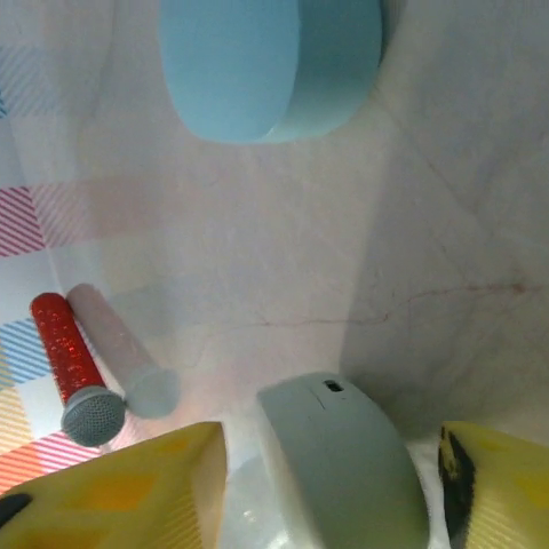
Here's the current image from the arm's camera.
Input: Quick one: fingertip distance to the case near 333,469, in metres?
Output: 0.005 m
